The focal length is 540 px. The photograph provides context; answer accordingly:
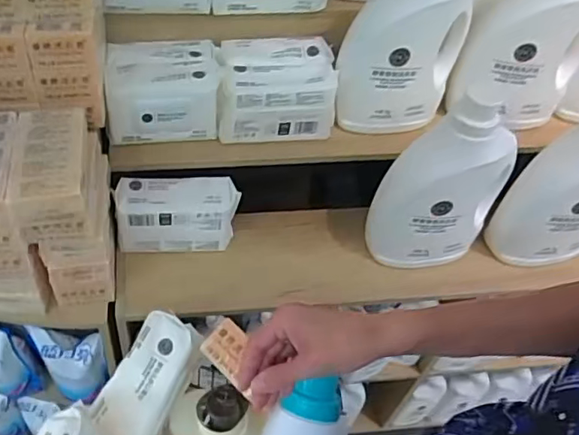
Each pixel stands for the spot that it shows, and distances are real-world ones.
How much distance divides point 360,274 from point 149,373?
0.40 meters

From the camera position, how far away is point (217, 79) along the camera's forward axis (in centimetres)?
83.3

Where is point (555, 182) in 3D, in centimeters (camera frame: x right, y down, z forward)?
(39.4, -5.2, 88.5)

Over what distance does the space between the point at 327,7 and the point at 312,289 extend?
0.48 m

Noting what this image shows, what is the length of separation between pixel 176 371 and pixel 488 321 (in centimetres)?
39.3

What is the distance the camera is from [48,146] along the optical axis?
652 mm

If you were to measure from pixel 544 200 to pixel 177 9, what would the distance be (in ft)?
2.14

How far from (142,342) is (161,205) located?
0.735 feet

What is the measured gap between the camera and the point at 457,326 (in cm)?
46.0

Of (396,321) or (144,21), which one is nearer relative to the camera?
(396,321)

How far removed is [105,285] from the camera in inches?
30.27

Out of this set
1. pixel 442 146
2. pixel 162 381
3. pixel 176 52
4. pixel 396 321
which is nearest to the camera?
pixel 396 321

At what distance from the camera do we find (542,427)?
0.36m

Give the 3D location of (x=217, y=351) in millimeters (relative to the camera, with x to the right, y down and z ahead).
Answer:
(-88, 160, 630)

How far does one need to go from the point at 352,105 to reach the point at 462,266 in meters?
0.33

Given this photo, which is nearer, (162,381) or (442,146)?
(162,381)

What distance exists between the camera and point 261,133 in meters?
0.89

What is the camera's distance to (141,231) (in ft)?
2.72

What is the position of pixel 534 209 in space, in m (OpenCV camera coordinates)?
(0.376, -0.012, 0.912)

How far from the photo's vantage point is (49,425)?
585 millimetres

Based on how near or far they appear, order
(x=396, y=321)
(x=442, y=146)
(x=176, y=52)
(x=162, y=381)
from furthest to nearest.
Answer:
(x=176, y=52) → (x=442, y=146) → (x=162, y=381) → (x=396, y=321)

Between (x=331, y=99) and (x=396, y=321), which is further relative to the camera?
(x=331, y=99)

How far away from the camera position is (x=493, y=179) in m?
0.83
